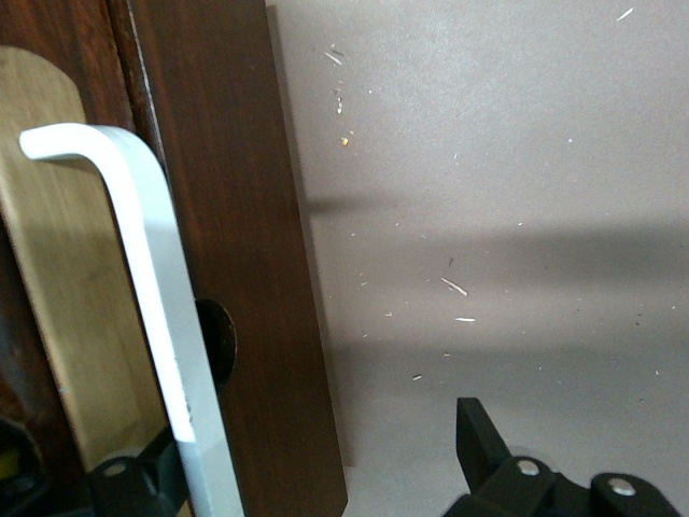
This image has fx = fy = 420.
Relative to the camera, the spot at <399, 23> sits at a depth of 0.216 m.
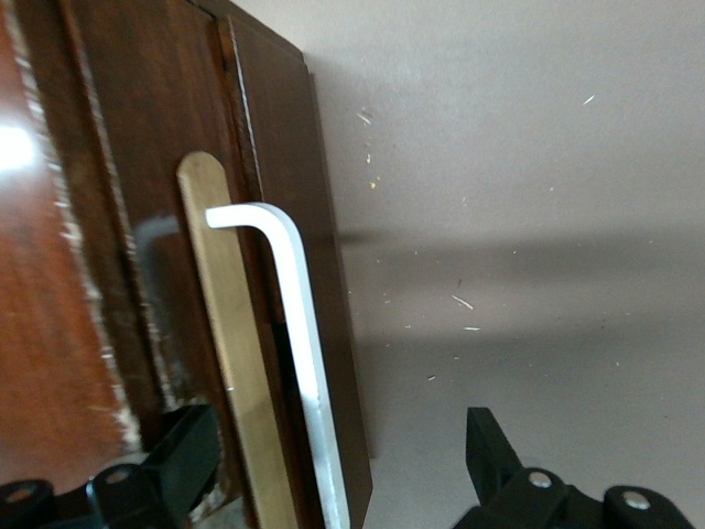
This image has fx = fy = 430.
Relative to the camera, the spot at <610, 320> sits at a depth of 0.286 m.
